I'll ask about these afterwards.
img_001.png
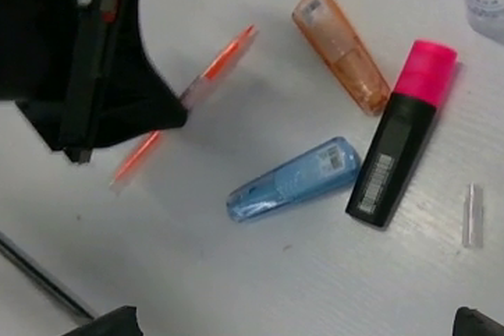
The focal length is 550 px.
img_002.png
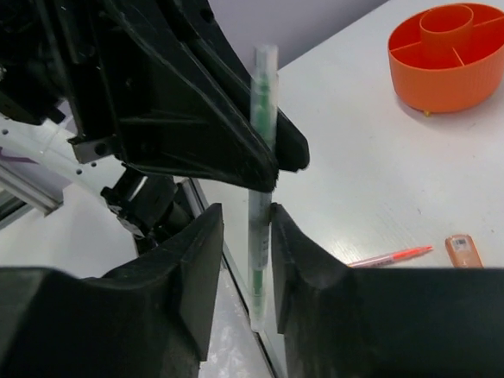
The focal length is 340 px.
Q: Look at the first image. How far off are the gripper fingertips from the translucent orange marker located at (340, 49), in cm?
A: 21.8 centimeters
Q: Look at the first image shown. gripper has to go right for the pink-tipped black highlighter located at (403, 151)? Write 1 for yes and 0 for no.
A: 1
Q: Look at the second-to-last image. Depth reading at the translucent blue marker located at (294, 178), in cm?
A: 31.7 centimeters
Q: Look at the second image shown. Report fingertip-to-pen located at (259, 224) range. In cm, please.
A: 0.8 centimeters
